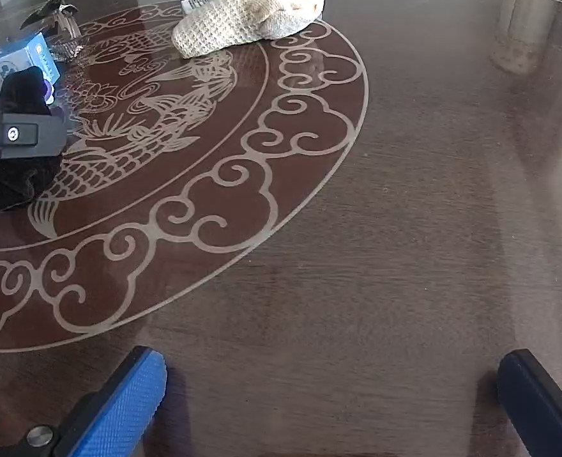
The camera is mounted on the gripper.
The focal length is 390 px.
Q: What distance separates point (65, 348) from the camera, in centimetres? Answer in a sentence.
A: The photo places point (65, 348) at a depth of 12.6 cm.
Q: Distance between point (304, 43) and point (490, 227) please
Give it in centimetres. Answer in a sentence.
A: The segment joining point (304, 43) and point (490, 227) has a length of 17.3 cm.
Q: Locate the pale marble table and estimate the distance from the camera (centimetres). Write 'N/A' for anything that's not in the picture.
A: N/A
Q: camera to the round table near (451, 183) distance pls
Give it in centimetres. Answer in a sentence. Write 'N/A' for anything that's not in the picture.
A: The range from the camera to the round table near (451, 183) is 15.5 cm.
